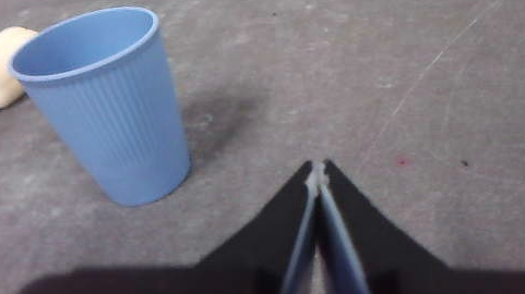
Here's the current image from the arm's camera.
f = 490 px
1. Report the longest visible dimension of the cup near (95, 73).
12.1 cm
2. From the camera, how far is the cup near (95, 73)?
24.9 cm
